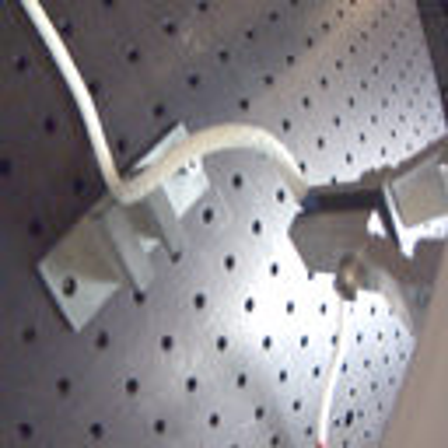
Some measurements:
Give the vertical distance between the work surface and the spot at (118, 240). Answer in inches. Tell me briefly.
Its height is 1.1 inches.

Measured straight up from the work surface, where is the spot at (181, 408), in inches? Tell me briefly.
It's 0.0 inches up.

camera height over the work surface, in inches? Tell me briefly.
It's 6.2 inches up.

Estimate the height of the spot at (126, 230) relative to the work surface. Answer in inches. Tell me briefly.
Its height is 1.1 inches.

